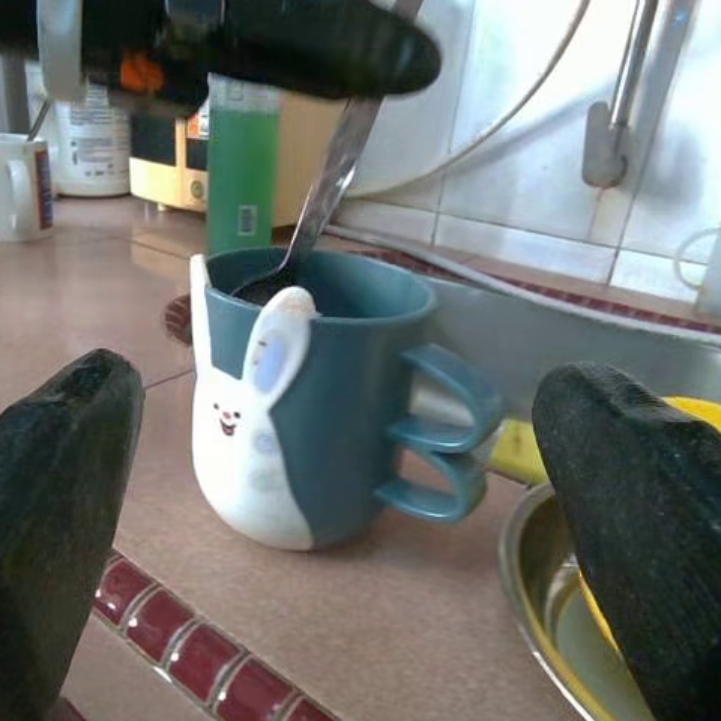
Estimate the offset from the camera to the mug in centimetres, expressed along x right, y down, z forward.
(0.3, 2.1, 18.0)
